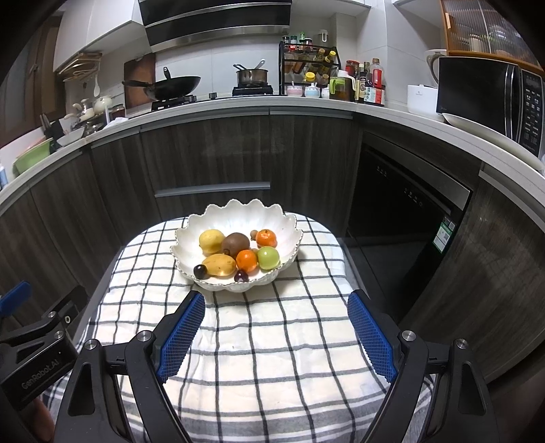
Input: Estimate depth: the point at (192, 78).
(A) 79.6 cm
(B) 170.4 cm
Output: (A) 79.6 cm
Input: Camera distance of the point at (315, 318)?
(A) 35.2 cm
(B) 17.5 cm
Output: (A) 35.2 cm
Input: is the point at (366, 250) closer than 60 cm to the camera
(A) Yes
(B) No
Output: (B) No
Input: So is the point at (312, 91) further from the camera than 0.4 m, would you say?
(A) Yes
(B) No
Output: (A) Yes
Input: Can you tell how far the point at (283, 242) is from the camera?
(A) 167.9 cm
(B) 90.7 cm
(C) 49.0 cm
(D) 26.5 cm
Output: (C) 49.0 cm
